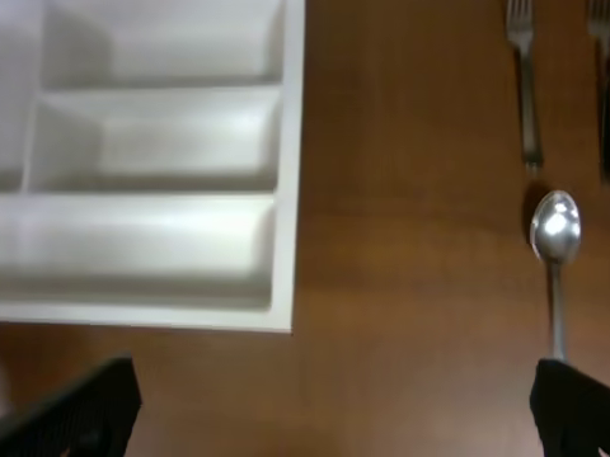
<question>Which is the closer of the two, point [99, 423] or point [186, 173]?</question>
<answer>point [99, 423]</answer>
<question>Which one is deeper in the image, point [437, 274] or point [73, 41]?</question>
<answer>point [73, 41]</answer>
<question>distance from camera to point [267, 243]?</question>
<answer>approx. 399 millimeters</answer>
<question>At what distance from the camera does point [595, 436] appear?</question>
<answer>approx. 70 millimeters</answer>
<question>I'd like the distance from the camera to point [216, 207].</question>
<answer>approx. 381 millimeters</answer>
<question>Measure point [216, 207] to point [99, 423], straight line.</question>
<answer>approx. 306 millimeters</answer>
